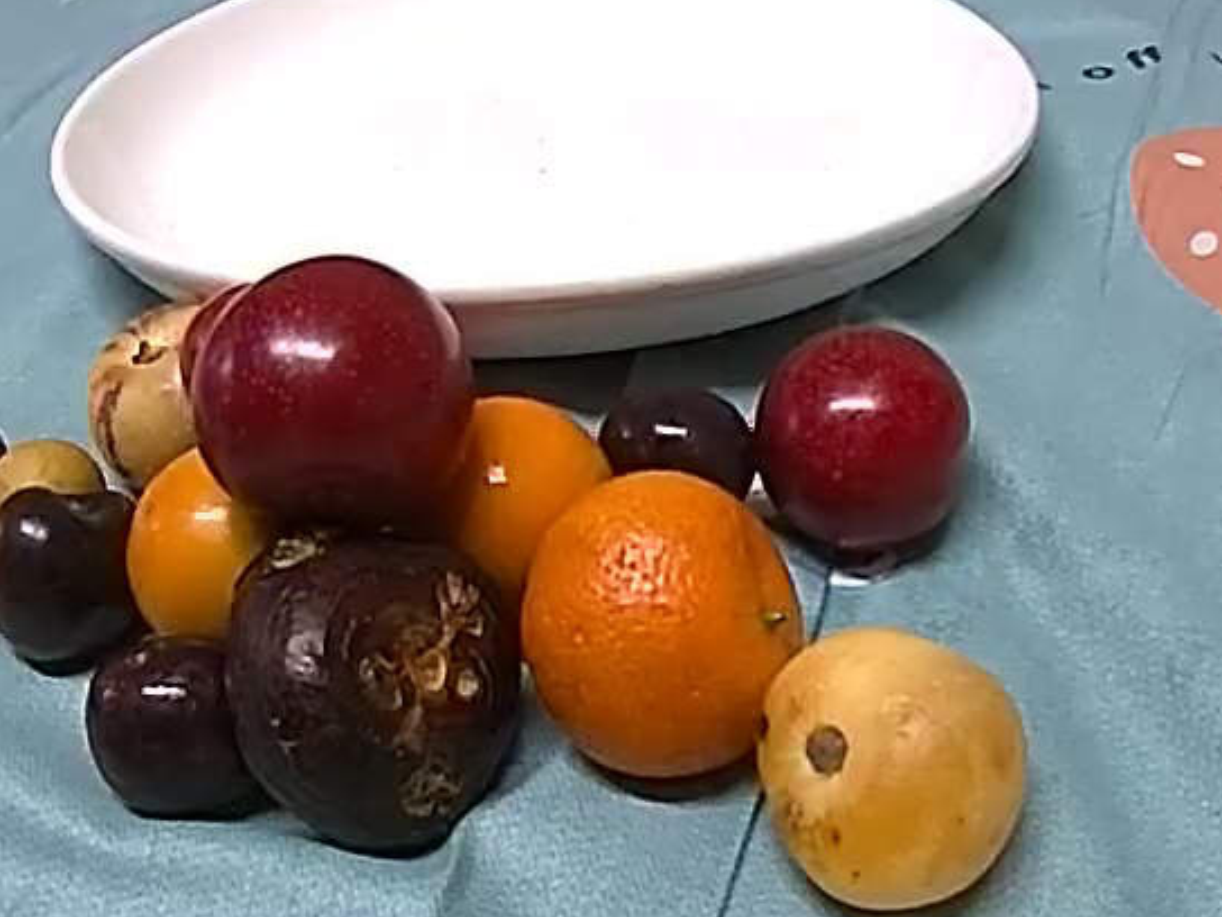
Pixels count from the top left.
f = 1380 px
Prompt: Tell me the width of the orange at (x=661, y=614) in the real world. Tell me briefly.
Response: The true width of the orange at (x=661, y=614) is 3.8 centimetres.

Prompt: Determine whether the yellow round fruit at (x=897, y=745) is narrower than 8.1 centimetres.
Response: yes

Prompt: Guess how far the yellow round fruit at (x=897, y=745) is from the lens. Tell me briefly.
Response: The camera sees the yellow round fruit at (x=897, y=745) at a depth of 17.6 centimetres.

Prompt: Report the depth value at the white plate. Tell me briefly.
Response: The camera is separated from the white plate by 36.5 centimetres.

